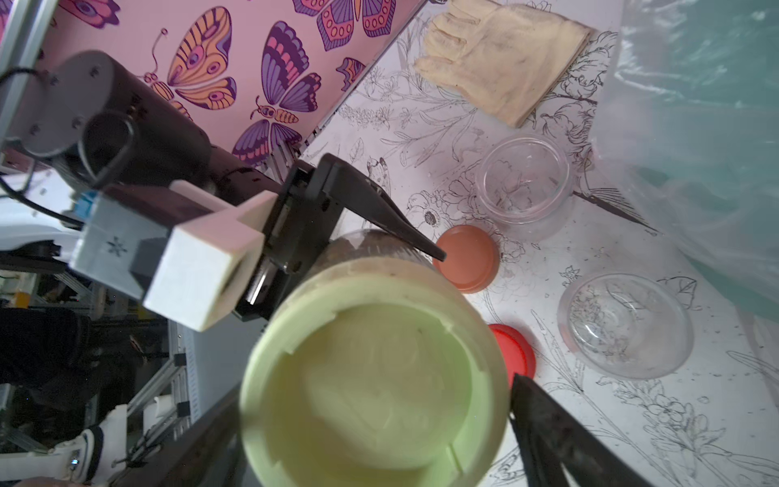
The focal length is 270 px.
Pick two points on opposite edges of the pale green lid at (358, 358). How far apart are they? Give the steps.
True size ≈ 7.3 cm
Opposite edges: (249, 358), (502, 358)
Apparent size = 502 − 249 = 253 px
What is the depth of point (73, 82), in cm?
13.6
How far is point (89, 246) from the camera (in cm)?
9.1
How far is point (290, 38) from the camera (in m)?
0.523
